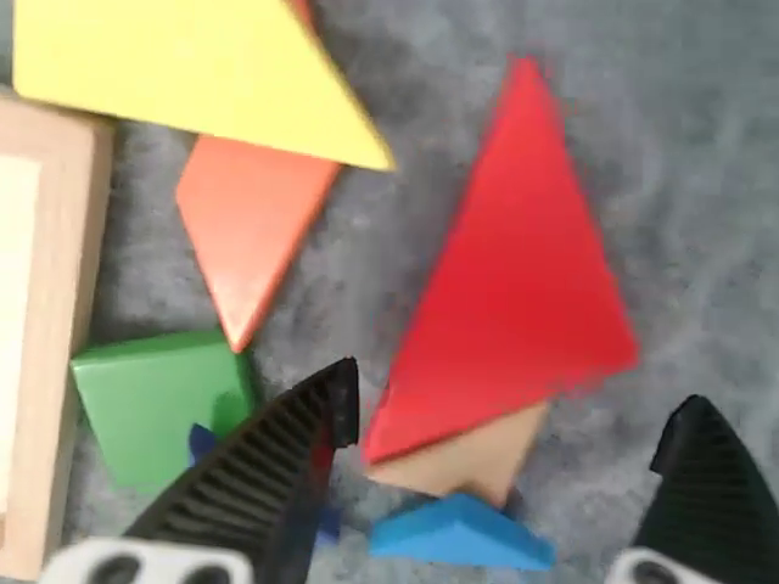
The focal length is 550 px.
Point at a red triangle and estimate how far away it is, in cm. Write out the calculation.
Location: (510, 280)
Edge pixels: (439, 257), (633, 334)
Size in the image = sqrt((633 - 439)^2 + (334 - 257)^2) = 209 px
Physical size ≈ 4.5 cm
Distance = focal length * physical size / size in the image = 550 * 4.5 / 209 = 11.8 cm
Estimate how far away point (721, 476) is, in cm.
8.9
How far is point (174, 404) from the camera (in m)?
0.12
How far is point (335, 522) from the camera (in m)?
0.14
